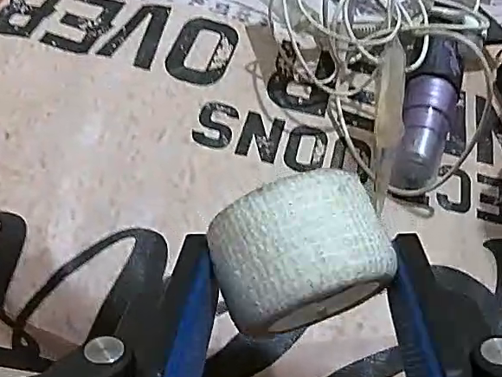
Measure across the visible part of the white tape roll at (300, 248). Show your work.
True size ≈ 3.5 cm
Opposite edges: (219, 280), (378, 219)
Apparent size = √((378 − 219)² + (280 − 219)²) = 170 px
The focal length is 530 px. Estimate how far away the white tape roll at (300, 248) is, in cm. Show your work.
Distance from the camera = focal length × true size ÷ apparent size = 530 × 3.5 ÷ 170 = 10.9 cm
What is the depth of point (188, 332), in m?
0.09
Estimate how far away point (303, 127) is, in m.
0.22
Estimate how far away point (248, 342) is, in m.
0.16
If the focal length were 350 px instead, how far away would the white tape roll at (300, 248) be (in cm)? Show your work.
Distance from the camera = focal length × true size ÷ apparent size = 350 × 3.5 ÷ 170 = 7.2 cm
